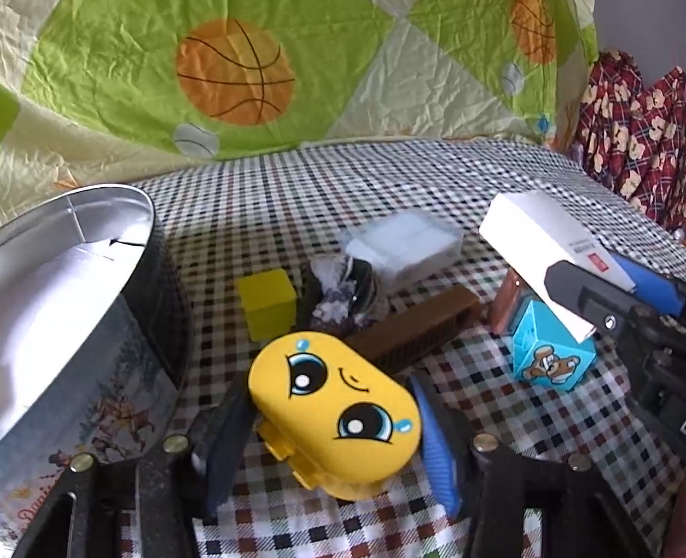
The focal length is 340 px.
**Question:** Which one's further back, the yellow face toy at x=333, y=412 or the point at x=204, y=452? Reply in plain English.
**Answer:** Between the yellow face toy at x=333, y=412 and the point at x=204, y=452, the one lying at greater depth is the yellow face toy at x=333, y=412.

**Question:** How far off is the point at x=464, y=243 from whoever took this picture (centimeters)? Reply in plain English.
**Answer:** The camera sees the point at x=464, y=243 at a depth of 26.6 centimeters.

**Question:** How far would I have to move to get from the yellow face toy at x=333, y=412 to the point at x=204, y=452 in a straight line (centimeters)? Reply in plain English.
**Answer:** The 3D distance between the yellow face toy at x=333, y=412 and the point at x=204, y=452 comes to 4.2 centimeters.

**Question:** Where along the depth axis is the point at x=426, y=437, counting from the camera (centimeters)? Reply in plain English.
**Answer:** The distance between the lens and the point at x=426, y=437 is 8.9 centimeters.

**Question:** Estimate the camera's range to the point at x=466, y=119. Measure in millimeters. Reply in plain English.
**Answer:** The point at x=466, y=119 sits 515 millimeters from the camera.

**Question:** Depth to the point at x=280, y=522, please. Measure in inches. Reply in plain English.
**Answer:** The camera sees the point at x=280, y=522 at a depth of 4.0 inches.

